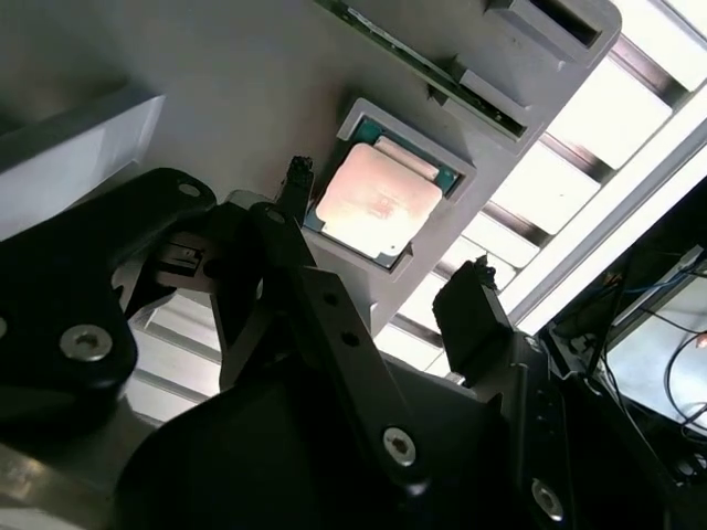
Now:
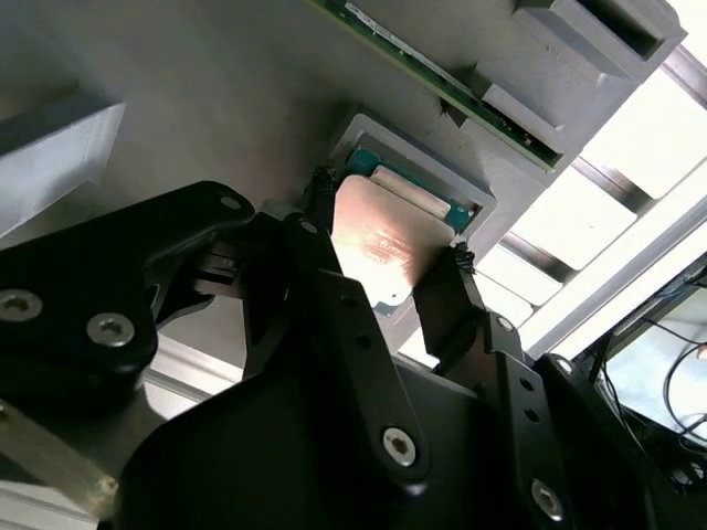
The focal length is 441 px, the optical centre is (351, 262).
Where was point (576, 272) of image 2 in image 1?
[551, 236]
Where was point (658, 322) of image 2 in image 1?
[657, 313]
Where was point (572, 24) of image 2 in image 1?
[529, 21]
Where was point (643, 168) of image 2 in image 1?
[603, 142]
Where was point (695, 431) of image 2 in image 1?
[696, 420]
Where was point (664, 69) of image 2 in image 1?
[614, 57]
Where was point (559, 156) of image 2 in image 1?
[524, 128]
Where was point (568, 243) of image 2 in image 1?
[543, 210]
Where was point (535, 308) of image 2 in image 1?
[517, 271]
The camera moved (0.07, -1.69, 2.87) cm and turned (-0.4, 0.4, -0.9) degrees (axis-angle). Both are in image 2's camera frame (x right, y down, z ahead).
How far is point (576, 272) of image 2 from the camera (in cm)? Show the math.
Same point in image 1: (551, 236)
Lens distortion: small
With the camera's turn undone = (551, 236) rotated by (0.4, -0.4, 0.9) degrees = (548, 236)
Shift in y = 236 − 272 = -36 px
Pixels from centre = 236 − 262 = -26 px
Depth = (focal length × move down − pixels from centre × move ahead) / shift = (441 × (-1.69) − (-26) × 2.87) / (-36) = (-745.29 − (-74.62)) / (-36) = -670.67 / (-36) = 18.6 cm
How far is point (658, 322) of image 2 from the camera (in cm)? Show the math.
Same point in image 1: (657, 313)
Lens distortion: small
With the camera's turn undone = (657, 313) rotated by (0.4, -0.4, 0.9) degrees = (651, 314)
Shift in y = 314 − 322 = -8 px, too small to triangulate
Estimated depth ≈ 110.0 cm
